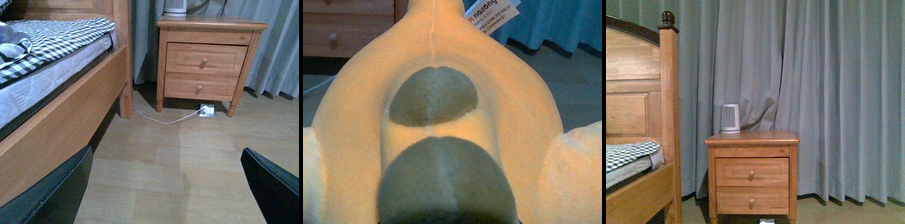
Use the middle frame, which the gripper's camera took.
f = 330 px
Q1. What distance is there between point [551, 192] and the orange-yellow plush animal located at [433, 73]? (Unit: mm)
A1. About 73 millimetres, straight-line.

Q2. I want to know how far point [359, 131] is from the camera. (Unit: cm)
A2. The depth is 11.9 centimetres.

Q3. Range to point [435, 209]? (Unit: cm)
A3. It's about 6.2 centimetres away.

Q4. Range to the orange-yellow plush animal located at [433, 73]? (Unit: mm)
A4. The depth is 80 millimetres.

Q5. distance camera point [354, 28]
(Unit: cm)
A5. Estimated at 93.6 centimetres.

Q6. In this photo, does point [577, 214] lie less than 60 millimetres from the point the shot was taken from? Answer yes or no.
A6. no

